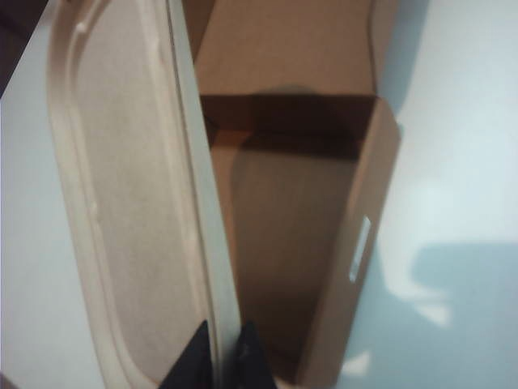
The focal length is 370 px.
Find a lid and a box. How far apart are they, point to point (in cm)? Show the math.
Lid: pixel (132, 147), depth ≈ 15.0 cm
Box: pixel (227, 210), depth ≈ 35.8 cm
Difference across the image ≈ 4.0 cm
Depth difference = 35.8 - 15.0 = 20.8 cm
Straight-line distance = sqrt(difference across the image^2 + depth difference^2) = sqrt(4.0^2 + 20.8^2) = 21.2 cm
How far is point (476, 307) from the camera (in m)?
0.23
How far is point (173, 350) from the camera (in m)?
0.14
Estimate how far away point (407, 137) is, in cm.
28.9
